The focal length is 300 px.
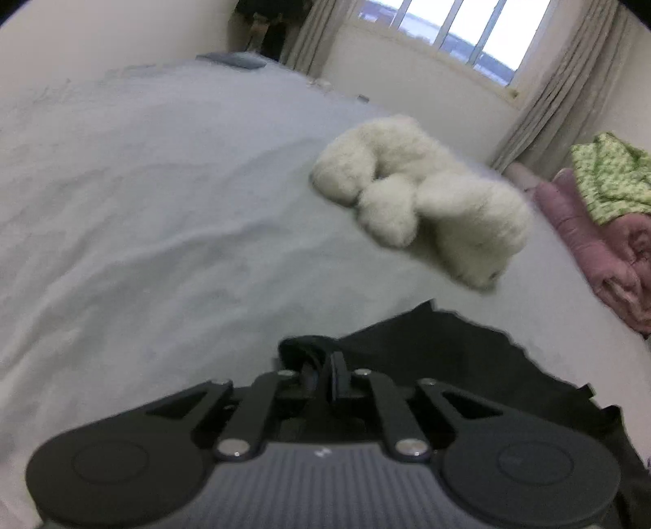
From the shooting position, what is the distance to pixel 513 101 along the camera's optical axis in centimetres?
151.7

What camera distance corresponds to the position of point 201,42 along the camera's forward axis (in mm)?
1302

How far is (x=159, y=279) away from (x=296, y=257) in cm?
10.9

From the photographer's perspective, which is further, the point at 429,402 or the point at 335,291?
the point at 335,291

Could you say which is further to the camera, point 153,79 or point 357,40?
point 357,40

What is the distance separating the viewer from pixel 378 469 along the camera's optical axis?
5.1 cm

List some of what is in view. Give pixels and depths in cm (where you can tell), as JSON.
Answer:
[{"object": "white plush toy", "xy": [419, 195], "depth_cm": 29.0}, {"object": "black shirt", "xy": [448, 358]}, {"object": "green cloth", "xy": [609, 174]}, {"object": "pink blanket", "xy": [589, 243]}]

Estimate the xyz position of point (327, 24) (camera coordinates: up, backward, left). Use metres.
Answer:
(1.778, -1.493, -0.030)

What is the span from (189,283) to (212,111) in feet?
1.299

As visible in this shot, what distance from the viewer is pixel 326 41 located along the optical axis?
1.592m

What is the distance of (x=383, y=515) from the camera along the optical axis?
0.127 feet

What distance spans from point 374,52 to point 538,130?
1.248 meters

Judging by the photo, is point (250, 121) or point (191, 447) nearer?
point (191, 447)

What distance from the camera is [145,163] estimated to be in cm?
26.4

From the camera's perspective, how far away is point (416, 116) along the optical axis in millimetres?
1847

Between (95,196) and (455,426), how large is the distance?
0.978ft

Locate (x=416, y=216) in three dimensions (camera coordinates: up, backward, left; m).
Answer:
(0.070, -0.293, -0.095)

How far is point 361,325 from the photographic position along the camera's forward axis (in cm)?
21.8
